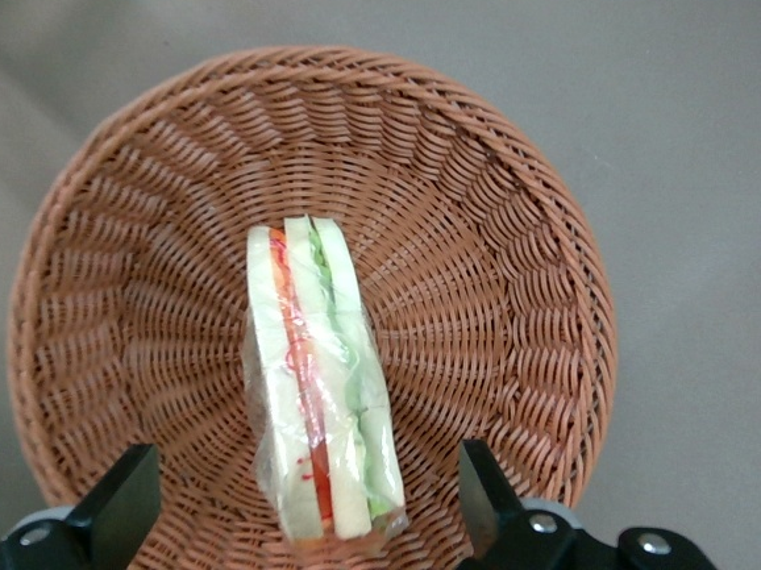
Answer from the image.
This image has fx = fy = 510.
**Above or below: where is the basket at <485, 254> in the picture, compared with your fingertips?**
The basket at <485, 254> appears above the fingertips in the picture.

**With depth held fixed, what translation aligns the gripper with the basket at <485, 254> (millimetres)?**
For the TCP to aim directly at the basket at <485, 254>, the required in-plane correction is 91 millimeters right and 36 millimeters up.

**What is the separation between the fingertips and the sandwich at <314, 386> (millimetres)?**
The distance separating the sandwich at <314, 386> from the fingertips is 41 millimeters.

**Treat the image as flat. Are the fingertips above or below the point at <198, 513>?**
In the image, the fingertips are above the point at <198, 513>.

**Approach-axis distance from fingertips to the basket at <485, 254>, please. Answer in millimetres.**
Counting only the direction the gripper points, the basket at <485, 254> is ahead of the jaw tips by 126 millimeters.

